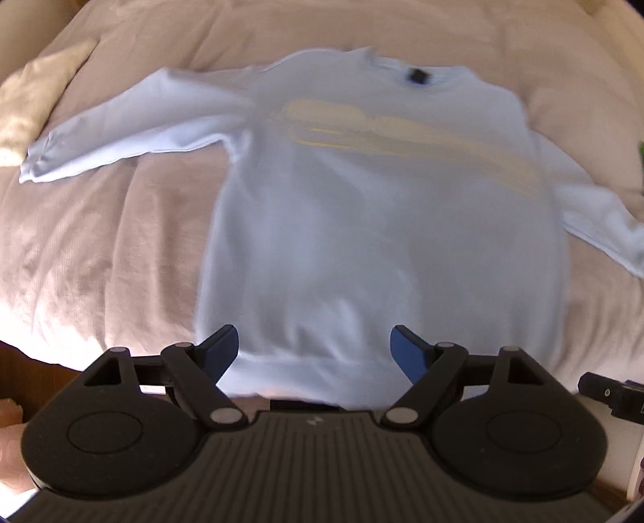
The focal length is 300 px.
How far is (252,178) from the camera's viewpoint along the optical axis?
28.9cm

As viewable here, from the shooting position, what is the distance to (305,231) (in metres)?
0.287

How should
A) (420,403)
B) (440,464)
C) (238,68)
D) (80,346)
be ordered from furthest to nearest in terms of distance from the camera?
(238,68), (80,346), (420,403), (440,464)

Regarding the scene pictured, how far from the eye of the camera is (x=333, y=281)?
0.277 metres

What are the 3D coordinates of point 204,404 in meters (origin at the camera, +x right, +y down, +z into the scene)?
(-0.029, 0.034, 0.066)

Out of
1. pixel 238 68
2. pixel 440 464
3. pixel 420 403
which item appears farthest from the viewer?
pixel 238 68

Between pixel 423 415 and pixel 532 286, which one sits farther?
pixel 532 286

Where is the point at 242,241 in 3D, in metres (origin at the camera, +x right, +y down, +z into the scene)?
(-0.073, -0.024, 0.278)

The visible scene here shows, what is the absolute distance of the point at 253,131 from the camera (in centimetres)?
30.0

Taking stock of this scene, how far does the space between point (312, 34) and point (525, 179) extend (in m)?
0.399

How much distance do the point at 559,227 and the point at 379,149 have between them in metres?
0.280

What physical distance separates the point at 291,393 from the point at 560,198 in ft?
1.499

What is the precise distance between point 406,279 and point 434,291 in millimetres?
33

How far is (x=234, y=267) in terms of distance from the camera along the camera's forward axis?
0.892 ft

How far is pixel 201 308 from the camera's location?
0.854 feet

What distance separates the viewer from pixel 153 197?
0.284 meters

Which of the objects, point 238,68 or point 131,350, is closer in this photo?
point 131,350

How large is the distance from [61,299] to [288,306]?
27.4 cm

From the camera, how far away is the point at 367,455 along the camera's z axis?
0.166 feet

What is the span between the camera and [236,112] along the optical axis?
1.007 ft

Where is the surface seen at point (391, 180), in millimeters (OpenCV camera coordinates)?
(77, -91, 307)

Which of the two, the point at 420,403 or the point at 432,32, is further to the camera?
the point at 432,32

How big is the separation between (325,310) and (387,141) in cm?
21.0
